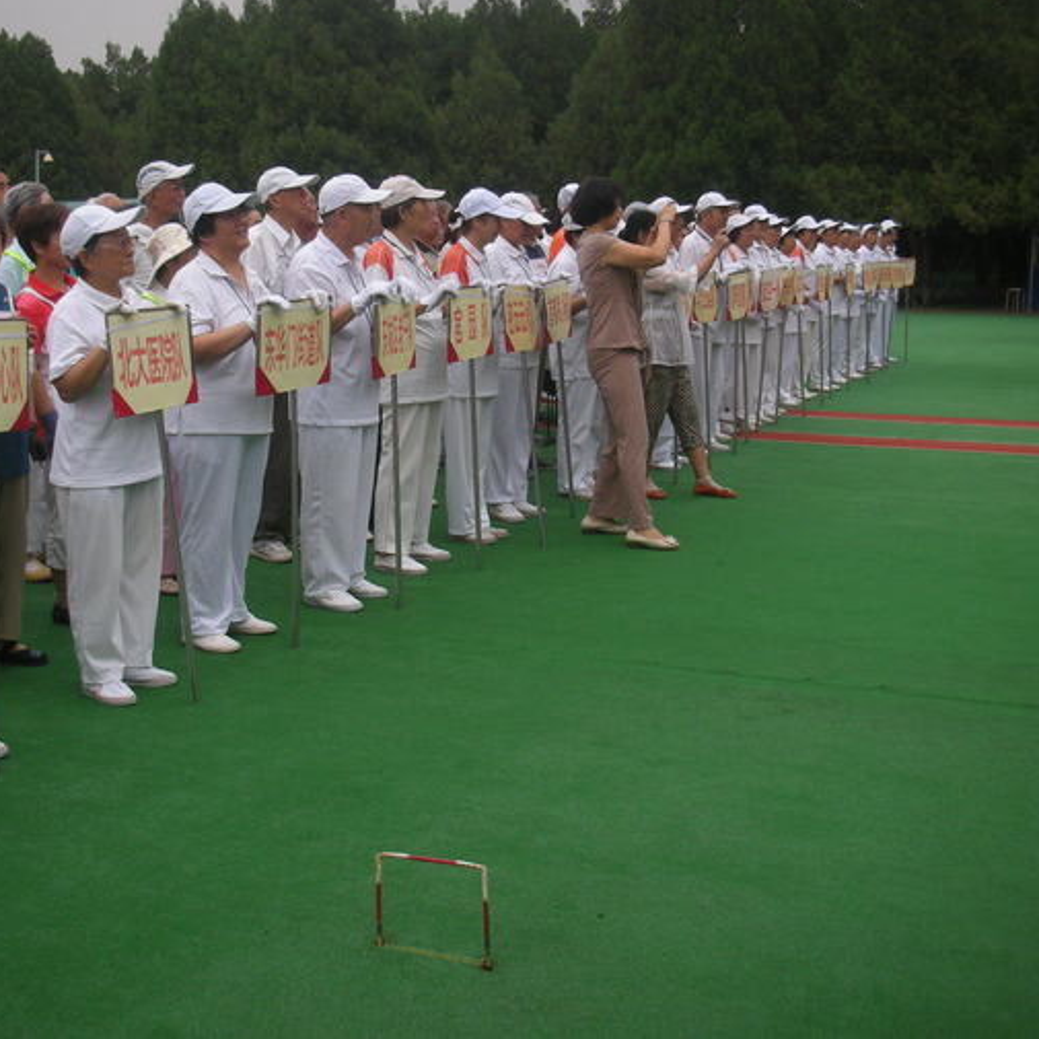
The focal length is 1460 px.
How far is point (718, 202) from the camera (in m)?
9.778
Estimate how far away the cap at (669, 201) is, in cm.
907.2
